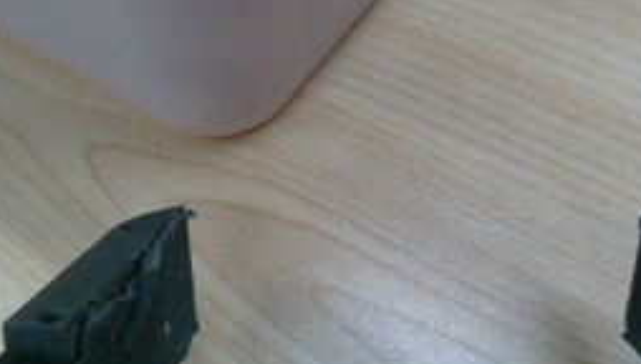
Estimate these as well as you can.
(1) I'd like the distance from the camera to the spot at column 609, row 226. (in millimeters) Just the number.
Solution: 121
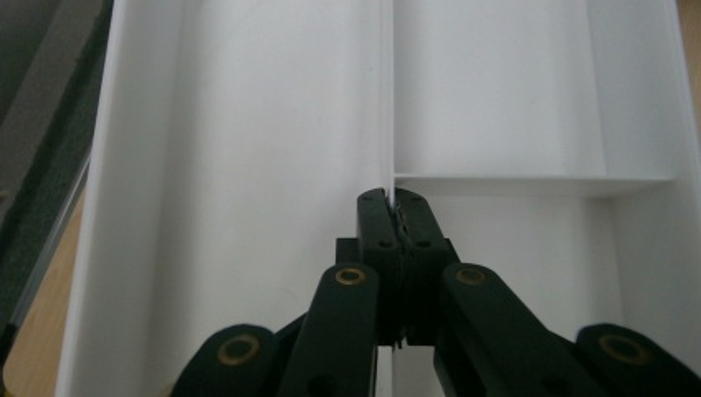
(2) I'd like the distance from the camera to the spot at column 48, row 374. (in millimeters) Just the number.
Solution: 375
